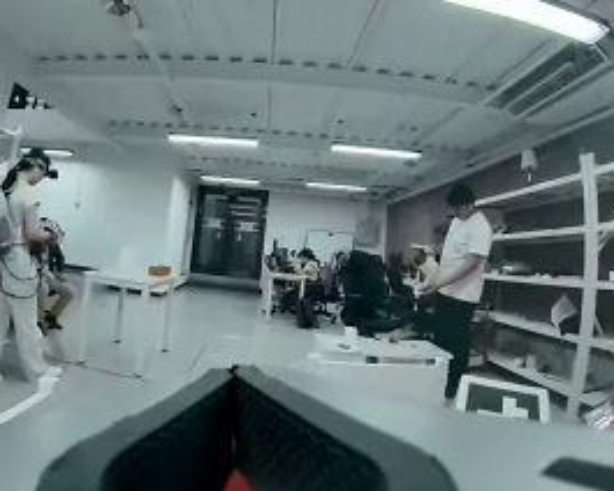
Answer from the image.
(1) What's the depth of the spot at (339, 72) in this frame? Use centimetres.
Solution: Close to 310.0 centimetres.
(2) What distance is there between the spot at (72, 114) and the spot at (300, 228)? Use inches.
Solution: About 141.7 inches.
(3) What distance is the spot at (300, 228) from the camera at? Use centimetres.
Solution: About 530.8 centimetres.
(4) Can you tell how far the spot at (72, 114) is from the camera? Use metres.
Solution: Maybe 3.537 metres.
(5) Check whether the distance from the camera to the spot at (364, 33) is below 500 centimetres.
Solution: Yes.
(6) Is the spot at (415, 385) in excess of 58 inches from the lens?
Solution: No.
